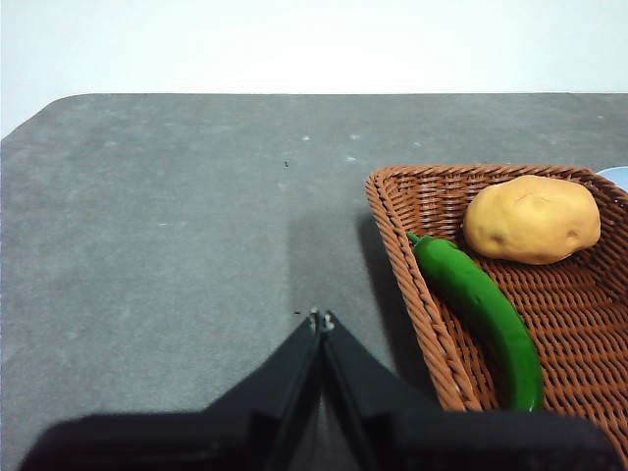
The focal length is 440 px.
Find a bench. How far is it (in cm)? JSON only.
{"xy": [177, 225], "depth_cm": 39.2}
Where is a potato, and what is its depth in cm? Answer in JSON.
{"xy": [532, 219], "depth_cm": 30.0}
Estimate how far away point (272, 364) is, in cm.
9.7
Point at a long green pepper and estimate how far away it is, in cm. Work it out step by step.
Pixel: (480, 309)
Endpoints: (465, 325), (508, 299)
Size in the image = √((508 - 465)² + (325 - 299)²) = 50 px
Real size ≈ 3.1 cm
Depth = focal length · real size / size in the image = 440 · 3.1 / 50 = 27.3 cm
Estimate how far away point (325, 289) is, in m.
0.33
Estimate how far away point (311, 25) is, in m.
0.70
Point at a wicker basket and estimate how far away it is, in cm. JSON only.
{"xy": [392, 211], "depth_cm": 29.6}
